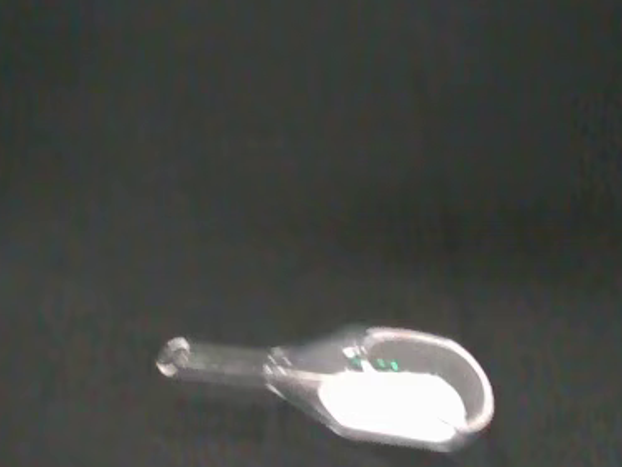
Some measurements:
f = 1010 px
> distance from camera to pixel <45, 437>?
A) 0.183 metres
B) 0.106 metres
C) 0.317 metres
C) 0.317 metres
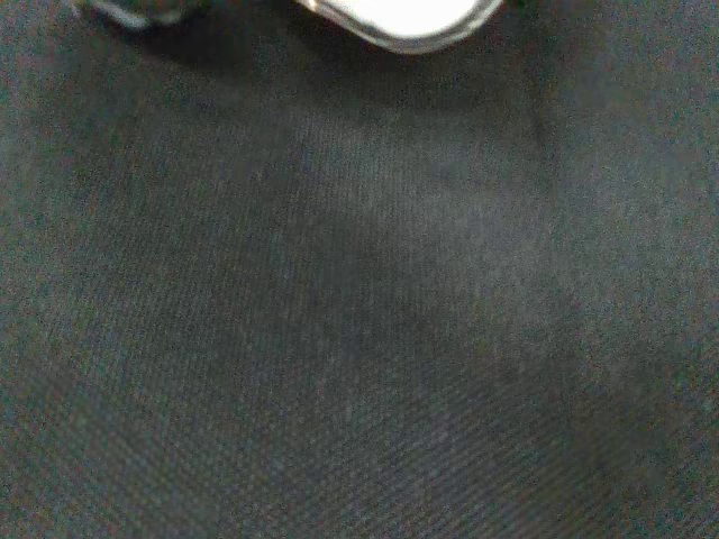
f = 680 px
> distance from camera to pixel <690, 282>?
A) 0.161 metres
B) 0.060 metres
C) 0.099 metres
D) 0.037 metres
C) 0.099 metres
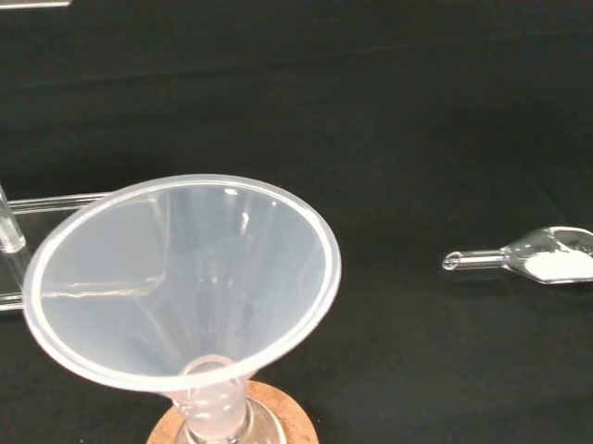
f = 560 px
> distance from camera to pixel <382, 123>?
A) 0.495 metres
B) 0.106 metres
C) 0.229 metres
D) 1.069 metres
A) 0.495 metres
